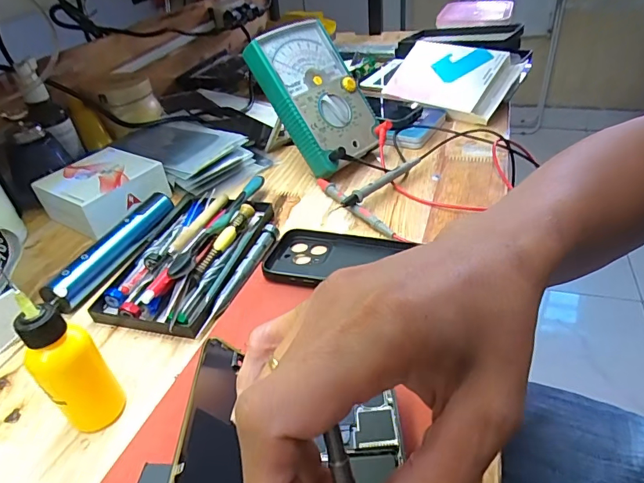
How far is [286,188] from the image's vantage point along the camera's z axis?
0.514 meters

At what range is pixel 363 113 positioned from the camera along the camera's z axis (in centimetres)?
52.8

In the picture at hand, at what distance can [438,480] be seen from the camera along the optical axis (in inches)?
5.29

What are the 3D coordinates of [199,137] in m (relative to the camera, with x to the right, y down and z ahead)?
(-0.151, -0.129, 0.545)

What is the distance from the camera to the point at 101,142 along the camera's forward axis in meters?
0.593

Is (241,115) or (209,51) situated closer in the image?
(241,115)

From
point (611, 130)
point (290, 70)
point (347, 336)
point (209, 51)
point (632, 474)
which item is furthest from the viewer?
point (209, 51)

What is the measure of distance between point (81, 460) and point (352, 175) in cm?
37.1

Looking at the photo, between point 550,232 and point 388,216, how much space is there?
0.258 m

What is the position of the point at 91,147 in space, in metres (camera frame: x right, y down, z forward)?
(-0.310, -0.127, 0.594)

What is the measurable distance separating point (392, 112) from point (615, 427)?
0.469m

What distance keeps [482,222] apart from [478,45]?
51.4 cm

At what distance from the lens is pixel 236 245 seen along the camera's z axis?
1.388 ft

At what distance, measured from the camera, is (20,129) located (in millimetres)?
495

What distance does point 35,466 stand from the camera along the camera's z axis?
0.271 metres

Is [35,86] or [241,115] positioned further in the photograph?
[241,115]

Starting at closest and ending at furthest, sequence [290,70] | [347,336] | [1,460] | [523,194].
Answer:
[347,336] < [523,194] < [1,460] < [290,70]

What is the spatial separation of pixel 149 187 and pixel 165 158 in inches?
1.53

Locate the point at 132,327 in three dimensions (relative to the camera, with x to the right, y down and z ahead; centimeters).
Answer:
(-15.3, 7.0, 35.7)

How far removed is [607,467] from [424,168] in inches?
13.00

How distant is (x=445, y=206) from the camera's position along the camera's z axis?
44.4 cm

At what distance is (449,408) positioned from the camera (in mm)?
141
